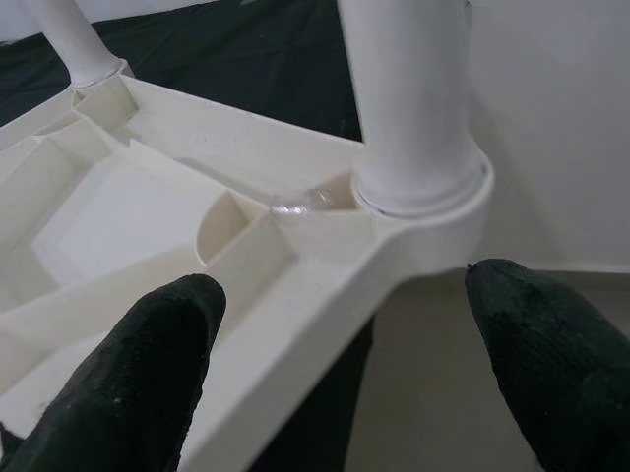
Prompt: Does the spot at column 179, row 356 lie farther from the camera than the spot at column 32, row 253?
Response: No.

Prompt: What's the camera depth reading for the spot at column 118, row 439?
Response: Roughly 6.0 centimeters.

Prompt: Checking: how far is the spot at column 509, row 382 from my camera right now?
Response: Roughly 8.0 centimeters.

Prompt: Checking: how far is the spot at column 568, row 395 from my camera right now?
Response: Roughly 6.5 centimeters.

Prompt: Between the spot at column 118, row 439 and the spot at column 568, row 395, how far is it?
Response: Roughly 7.0 centimeters.

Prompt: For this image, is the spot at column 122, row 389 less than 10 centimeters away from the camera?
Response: Yes.

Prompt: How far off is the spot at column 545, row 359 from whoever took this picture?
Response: Roughly 7.0 centimeters.

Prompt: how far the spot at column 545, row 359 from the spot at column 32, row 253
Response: Roughly 32.1 centimeters.

